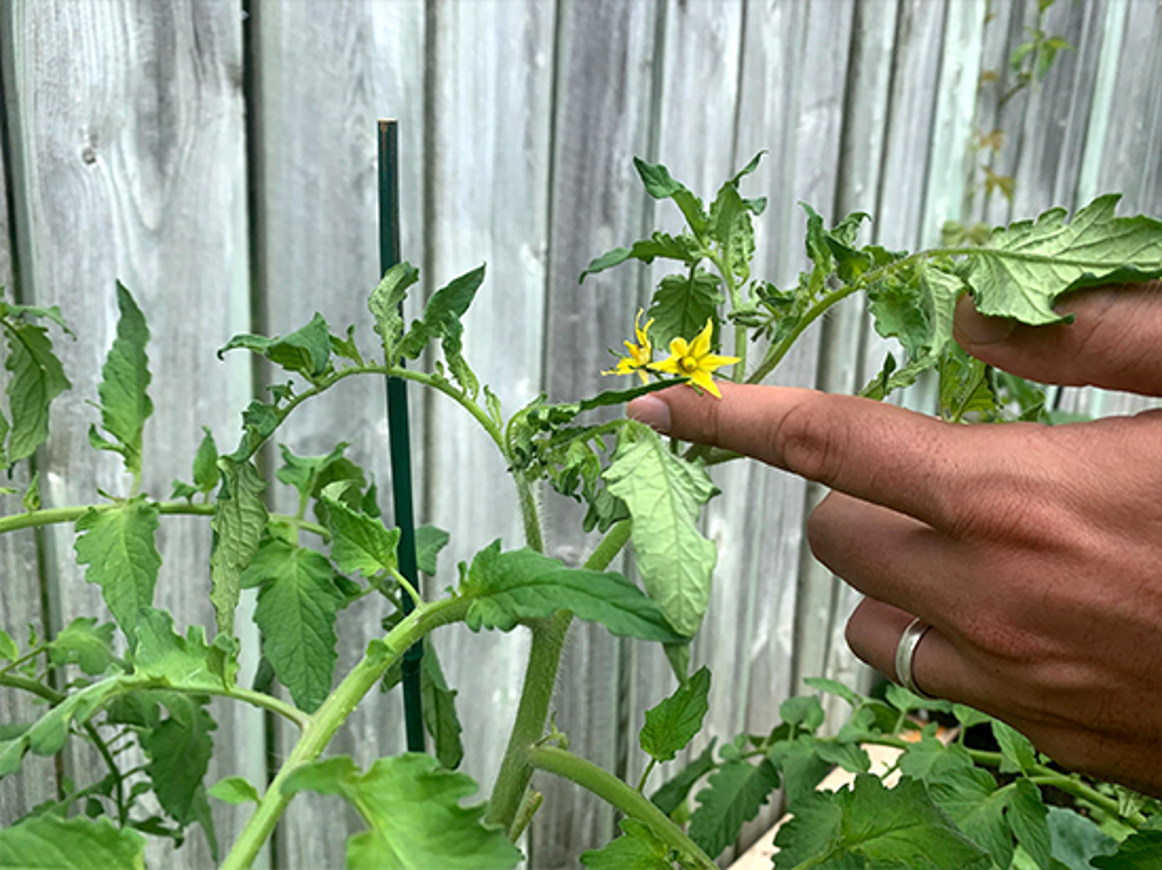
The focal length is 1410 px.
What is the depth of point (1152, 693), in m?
0.373
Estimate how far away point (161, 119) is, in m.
0.548
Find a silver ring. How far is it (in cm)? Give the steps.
Position in the image: (909, 655)
Endpoints: (909, 691), (913, 619)
Apparent size = √((913 - 909)² + (691 - 619)²) = 72 px
Physical size ≈ 2.1 cm
Distance = focal length × physical size / apparent size = 1410 × 2.1 / 72 = 41.1 cm
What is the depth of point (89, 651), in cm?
46.8
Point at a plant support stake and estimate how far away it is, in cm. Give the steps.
Position in the image: (400, 438)
Endpoints: (383, 121), (413, 750)
Apparent size = √((413 - 383)² + (750 - 121)²) = 630 px
Physical size ≈ 18.3 cm
Distance = focal length × physical size / apparent size = 1410 × 18.3 / 630 = 41.0 cm
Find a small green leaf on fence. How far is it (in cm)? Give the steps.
Position in the image: (296, 617)
Endpoints: (282, 541), (313, 710)
Apparent size = √((313 - 282)² + (710 - 541)²) = 172 px
Physical size ≈ 4.8 cm
Distance = focal length × physical size / apparent size = 1410 × 4.8 / 172 = 39.3 cm
